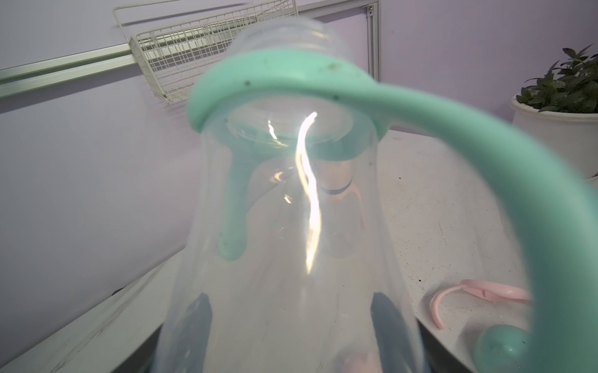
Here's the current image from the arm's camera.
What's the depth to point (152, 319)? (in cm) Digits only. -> 39
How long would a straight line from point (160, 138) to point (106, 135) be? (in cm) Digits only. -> 9
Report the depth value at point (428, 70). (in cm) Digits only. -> 65
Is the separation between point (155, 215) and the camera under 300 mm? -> Nope
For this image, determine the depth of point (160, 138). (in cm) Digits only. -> 45
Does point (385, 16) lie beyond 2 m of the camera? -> Nope
